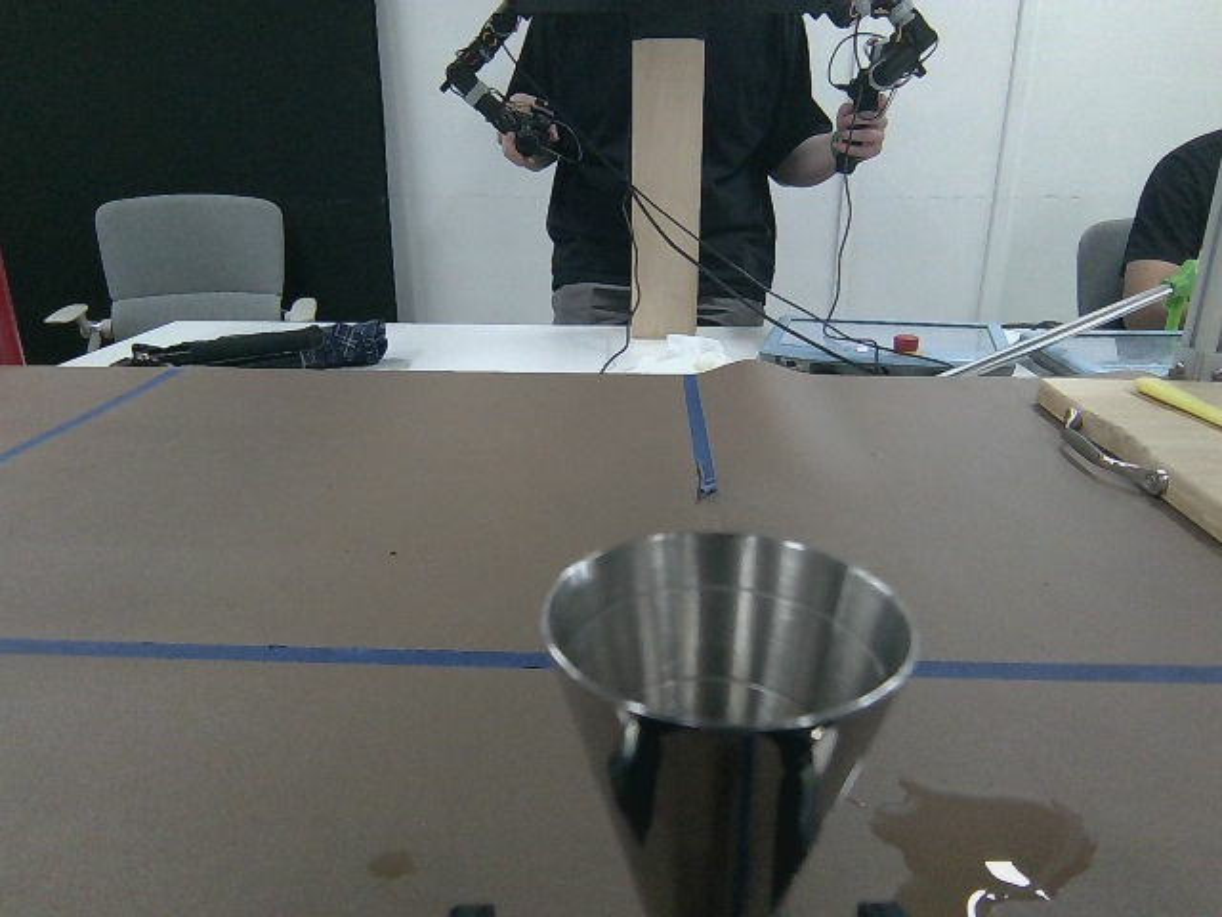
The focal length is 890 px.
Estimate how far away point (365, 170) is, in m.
2.33
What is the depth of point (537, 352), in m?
1.20
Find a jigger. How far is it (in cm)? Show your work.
Pixel: (732, 663)
Edge pixels: (691, 534), (809, 853)
Apparent span = sqrt((809 - 691)**2 + (853 - 534)**2) = 340 px
True span ~ 4.8 cm
Distance from the camera = focal length * true span / apparent span = 890 * 4.8 / 340 = 12.6 cm
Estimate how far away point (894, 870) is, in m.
0.23
